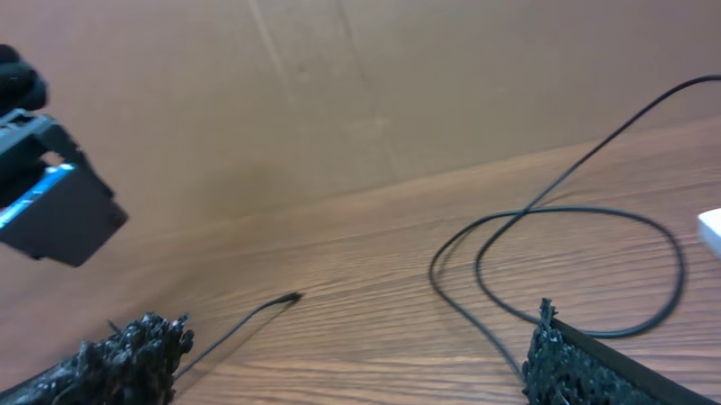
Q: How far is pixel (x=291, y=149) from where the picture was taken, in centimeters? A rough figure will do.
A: I'd estimate 68 centimeters.
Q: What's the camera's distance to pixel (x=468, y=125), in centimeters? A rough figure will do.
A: Roughly 58 centimeters.
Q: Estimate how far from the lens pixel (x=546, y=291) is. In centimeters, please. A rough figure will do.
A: Looks like 32 centimeters.
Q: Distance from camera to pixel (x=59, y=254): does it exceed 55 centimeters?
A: no
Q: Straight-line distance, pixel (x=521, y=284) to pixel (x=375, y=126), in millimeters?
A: approx 366 millimeters
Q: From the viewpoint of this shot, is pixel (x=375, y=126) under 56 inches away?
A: yes
